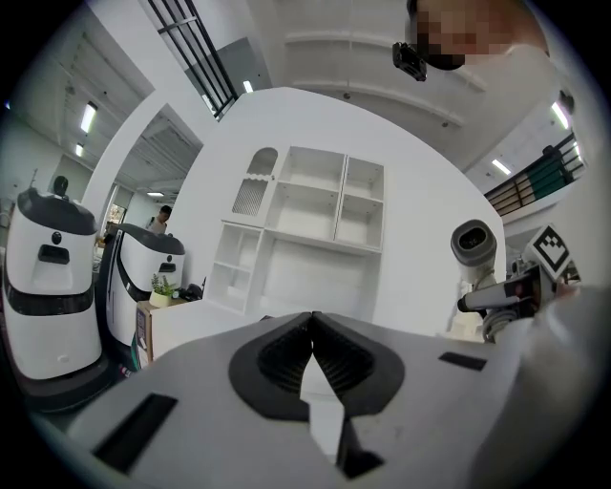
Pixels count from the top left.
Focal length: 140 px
Tell me the distance from the viewpoint to the point at <405, 255>.
Answer:
Judging by eye, the point at <405, 255> is 40.3 inches from the camera.
Please compute the straight-line distance between the point at <190, 150> and the point at <404, 224>.
Answer:
The distance of the point at <190, 150> from the point at <404, 224> is about 127.1 inches.
Which sits closer to the camera, the point at <264, 135> or the point at <365, 204>, in this frame?
Answer:
The point at <264, 135> and the point at <365, 204> differ in depth, and the closer of them is the point at <365, 204>.
does the point at <386, 264> sit further than 90 inches away from the lens
Yes or no?
Answer:
no
depth of the point at <332, 109>
Answer:
The depth of the point at <332, 109> is 54.8 inches.
What's the distance from my viewpoint to the point at <404, 224>?
Answer:
From the lens, the point at <404, 224> is about 42.1 inches away.
